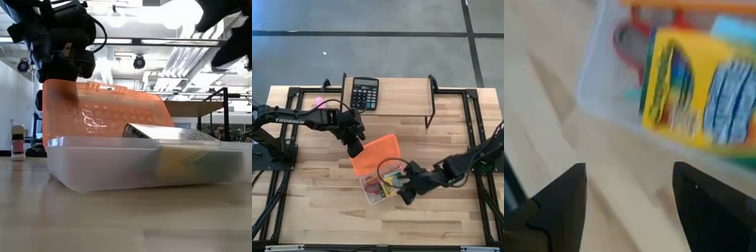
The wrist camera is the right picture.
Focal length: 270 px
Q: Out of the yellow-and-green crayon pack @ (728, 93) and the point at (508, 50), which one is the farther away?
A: the point at (508, 50)
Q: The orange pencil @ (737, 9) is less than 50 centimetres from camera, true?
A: yes
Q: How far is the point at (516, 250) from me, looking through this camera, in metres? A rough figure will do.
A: 0.04 metres
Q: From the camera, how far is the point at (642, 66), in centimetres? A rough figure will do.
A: 25 centimetres
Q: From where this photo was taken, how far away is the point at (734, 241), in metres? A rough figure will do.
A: 0.07 metres
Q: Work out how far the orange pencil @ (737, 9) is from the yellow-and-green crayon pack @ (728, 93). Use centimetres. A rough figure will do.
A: 8 centimetres
